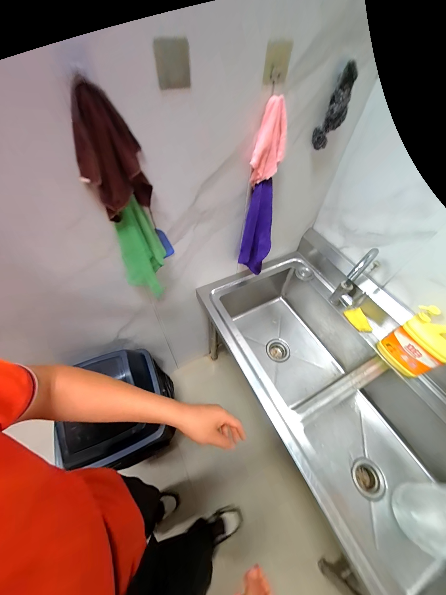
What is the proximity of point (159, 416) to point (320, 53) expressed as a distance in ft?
2.919

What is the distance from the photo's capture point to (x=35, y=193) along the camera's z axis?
45.0 centimetres

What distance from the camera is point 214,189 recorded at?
0.657 m

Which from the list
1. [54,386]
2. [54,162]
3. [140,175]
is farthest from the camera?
[140,175]

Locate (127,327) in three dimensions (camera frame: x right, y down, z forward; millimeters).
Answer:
(-400, 127, 922)

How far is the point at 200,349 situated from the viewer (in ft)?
4.798

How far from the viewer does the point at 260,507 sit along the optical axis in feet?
3.491

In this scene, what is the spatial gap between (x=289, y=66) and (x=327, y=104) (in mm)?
189

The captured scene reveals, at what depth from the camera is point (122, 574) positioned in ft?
1.118

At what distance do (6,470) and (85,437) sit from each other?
1.952 ft

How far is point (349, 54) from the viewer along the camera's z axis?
55.8cm

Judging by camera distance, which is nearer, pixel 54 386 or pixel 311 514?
pixel 54 386

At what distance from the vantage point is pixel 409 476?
2.610 feet

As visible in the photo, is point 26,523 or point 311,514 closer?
point 26,523

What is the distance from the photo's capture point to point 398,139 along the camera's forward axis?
675mm

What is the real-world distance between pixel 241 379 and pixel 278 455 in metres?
0.446

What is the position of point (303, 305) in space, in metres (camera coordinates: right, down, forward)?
(0.403, 0.040, 1.101)

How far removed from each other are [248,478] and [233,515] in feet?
0.533

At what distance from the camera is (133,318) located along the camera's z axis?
0.902m

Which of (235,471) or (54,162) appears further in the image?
(235,471)

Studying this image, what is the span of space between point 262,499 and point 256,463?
0.147 metres

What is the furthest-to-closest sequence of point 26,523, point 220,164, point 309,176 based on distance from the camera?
point 309,176 → point 220,164 → point 26,523

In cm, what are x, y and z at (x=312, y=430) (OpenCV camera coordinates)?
(33.8, 50.6, 83.0)
